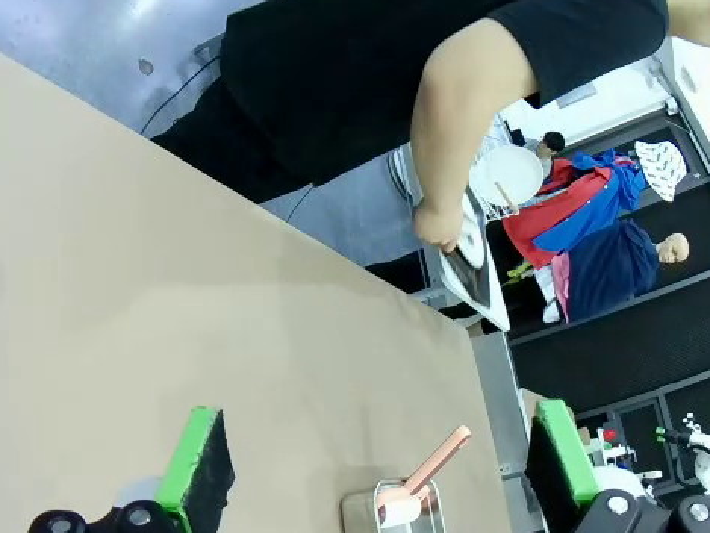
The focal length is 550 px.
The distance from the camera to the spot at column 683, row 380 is 397.6 cm.
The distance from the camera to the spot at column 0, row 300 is 34.6 cm.
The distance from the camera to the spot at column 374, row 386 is 79.0 cm.
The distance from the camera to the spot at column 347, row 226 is 283.5 cm.
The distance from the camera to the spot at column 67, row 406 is 36.6 cm.
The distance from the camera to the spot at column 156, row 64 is 201.3 cm.
